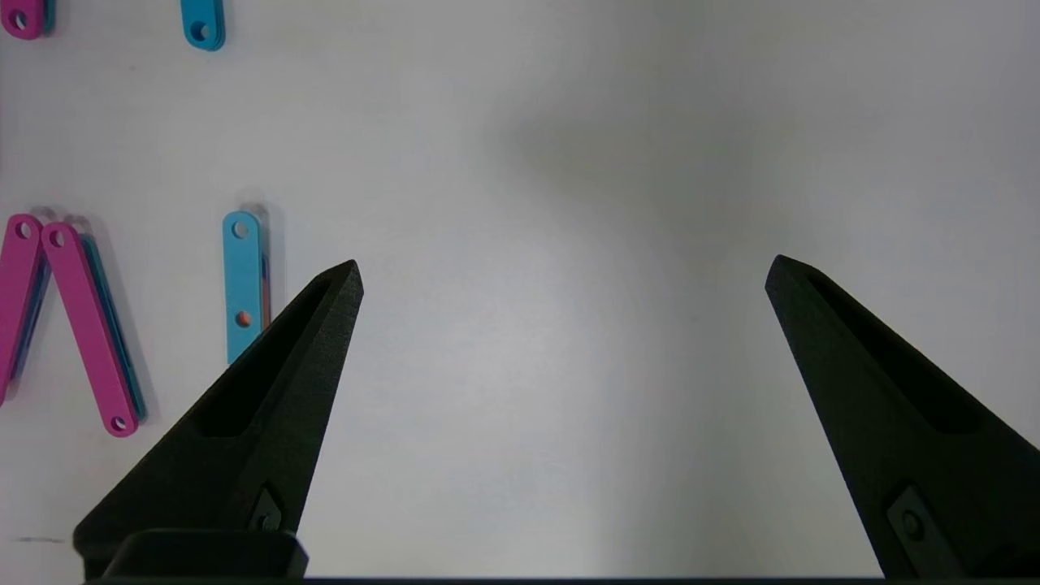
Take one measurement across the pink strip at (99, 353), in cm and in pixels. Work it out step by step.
Real size ≈ 13.0 cm
Edge pixels: (54, 223), (128, 435)
Size in pixels = √((128 − 54)² + (435 − 223)²) = 225 px
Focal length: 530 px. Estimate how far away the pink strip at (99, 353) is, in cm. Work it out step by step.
Distance = focal length × real size / size in pixels = 530 × 13.0 / 225 = 30.6 cm
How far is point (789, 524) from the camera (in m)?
0.299
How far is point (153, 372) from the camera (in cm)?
31.8
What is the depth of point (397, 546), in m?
0.321
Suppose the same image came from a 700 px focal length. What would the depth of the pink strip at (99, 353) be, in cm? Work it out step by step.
Distance = focal length × real size / size in pixels = 700 × 13.0 / 225 = 40.4 cm
